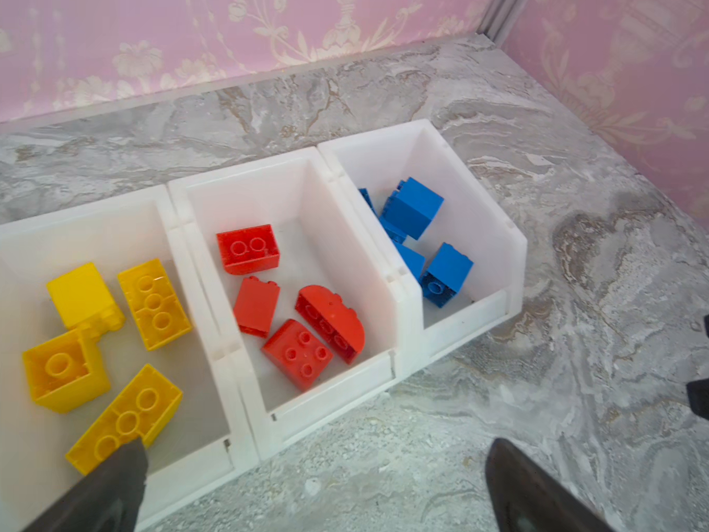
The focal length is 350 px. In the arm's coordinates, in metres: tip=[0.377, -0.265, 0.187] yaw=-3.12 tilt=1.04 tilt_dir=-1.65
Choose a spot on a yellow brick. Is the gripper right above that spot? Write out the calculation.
Yellow brick: at (140, 410)
Going straight down, the gripper lands at: (269, 485)
Error right in the picture ≈ -0.088 m
Error up in the picture ≈ 0.039 m
Picture right, in the arm's axes = (cos(yaw), sin(yaw)) = (cos(-3.12), sin(-3.12)) = (-1.000, -0.022)
Picture up, in the arm's axes = (-sin(yaw), cos(yaw)) = (0.022, -1.000)
Move = error right × picture right + error up × picture up = -0.088 × (-1.000, -0.022) + 0.039 × (0.022, -1.000) = (0.089, -0.037) m
Goal = tip + move = (0.377, -0.265) + (0.089, -0.037) = (0.466, -0.302) m
Distance to move = √(0.089² + (-0.037)²) = 0.096 m
Lined up (within 0.02 m)? 0.096 ≥ 0.02, so no
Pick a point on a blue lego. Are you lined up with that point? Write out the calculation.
Blue lego: at (443, 279)
Going straight down, the gripper lands at: (269, 485)
Error right in the picture ≈ 0.137 m
Error up in the picture ≈ 0.139 m
Picture right, in the arm's axes = (cos(yaw), sin(yaw)) = (cos(-3.12), sin(-3.12)) = (-1.000, -0.022)
Picture up, in the arm's axes = (-sin(yaw), cos(yaw)) = (0.022, -1.000)
Move = error right × picture right + error up × picture up = 0.137 × (-1.000, -0.022) + 0.139 × (0.022, -1.000) = (-0.134, -0.142) m
Goal = tip + move = (0.377, -0.265) + (-0.134, -0.142) = (0.243, -0.407) m
Distance to move = √((-0.134)² + (-0.142)²) = 0.195 m
Lined up (within 0.02 m)? 0.195 ≥ 0.02, so no
